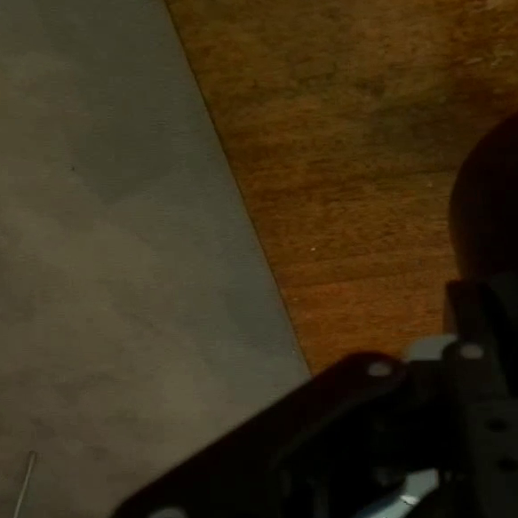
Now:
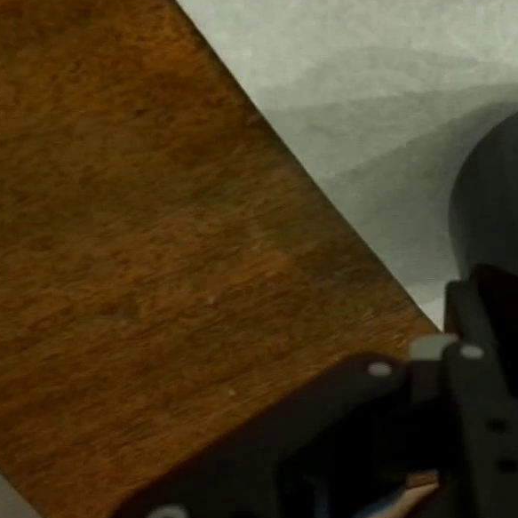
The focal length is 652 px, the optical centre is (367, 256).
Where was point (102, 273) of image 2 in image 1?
[367, 51]
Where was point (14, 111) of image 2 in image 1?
out of view
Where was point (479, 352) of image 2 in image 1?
on the gripper
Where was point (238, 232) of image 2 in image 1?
[485, 45]
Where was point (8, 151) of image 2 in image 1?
out of view
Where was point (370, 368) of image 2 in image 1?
on the gripper
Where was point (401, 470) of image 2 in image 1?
on the gripper
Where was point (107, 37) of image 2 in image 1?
out of view
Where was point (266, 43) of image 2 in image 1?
out of view
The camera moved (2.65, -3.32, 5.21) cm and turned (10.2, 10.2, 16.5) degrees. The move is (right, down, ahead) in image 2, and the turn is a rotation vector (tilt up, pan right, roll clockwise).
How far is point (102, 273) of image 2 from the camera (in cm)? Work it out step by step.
Same point in image 1: (367, 51)
Lens distortion: small
Corrected for the turn = (367, 51) rotated by (-10.2, -10.2, -16.5) degrees = (212, 193)
Parallax in x = 212 - 102 = 110 px
Pixels from centre = 212 - 367 = -155 px
Depth = (focal length * move right - pixels from centre * move ahead) / parallax = (652 * 2.65 - (-155) * 5.21) / 110 = (1727.8 - (-807.55)) / 110 = 2535.35 / 110 = 23.0 cm
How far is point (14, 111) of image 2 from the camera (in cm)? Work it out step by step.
Same point in image 1: out of view, so can't triangulate
Depth by eye: about 20.5 cm
